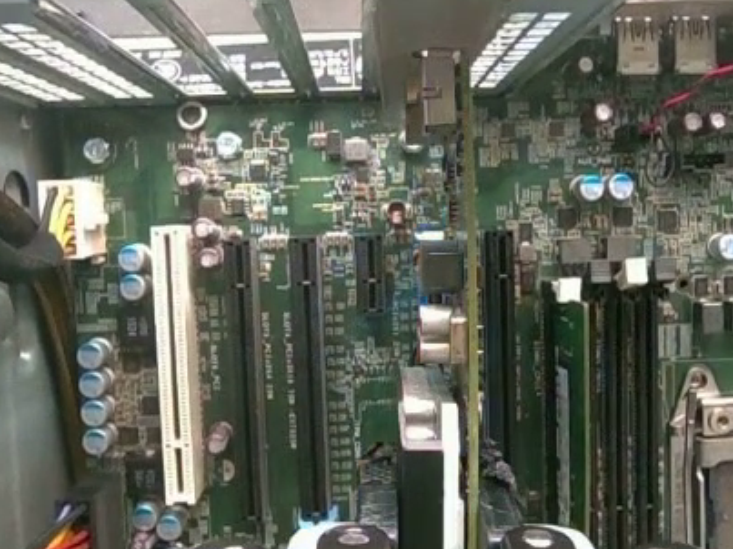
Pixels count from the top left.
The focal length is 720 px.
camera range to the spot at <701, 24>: 8.3in
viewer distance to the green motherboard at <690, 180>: 9.1in
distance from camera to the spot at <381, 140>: 9.0in
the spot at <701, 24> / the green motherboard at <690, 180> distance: 1.9in
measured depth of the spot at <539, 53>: 6.7in
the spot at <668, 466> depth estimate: 9.3in
